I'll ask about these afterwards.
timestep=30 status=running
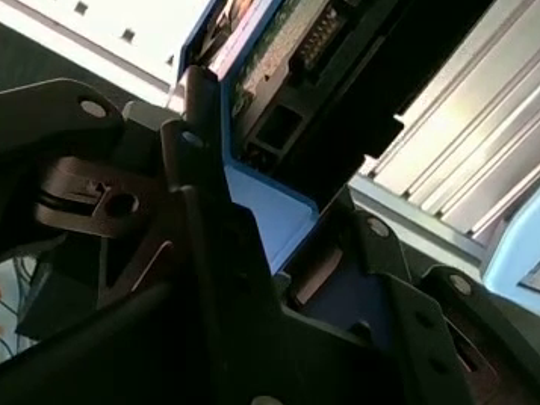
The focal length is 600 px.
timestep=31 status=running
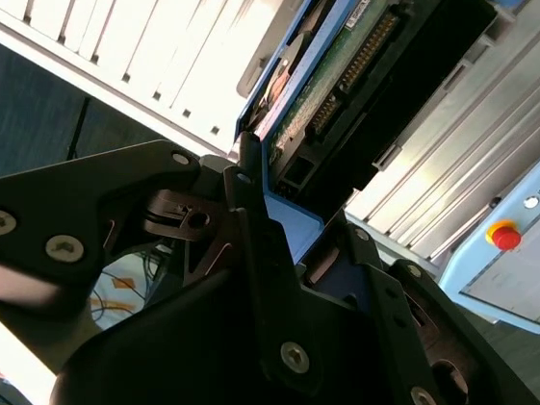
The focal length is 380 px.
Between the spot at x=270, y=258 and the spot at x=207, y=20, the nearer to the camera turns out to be the spot at x=270, y=258.
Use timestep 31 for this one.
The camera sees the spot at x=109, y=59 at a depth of 42.9 cm.
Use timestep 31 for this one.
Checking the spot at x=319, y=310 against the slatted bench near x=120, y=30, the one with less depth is the spot at x=319, y=310.
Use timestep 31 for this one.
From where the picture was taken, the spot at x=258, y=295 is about 7.7 cm away.
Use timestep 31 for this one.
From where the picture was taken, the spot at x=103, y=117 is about 131.8 cm away.
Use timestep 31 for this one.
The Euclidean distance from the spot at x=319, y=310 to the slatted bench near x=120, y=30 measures 42.7 cm.
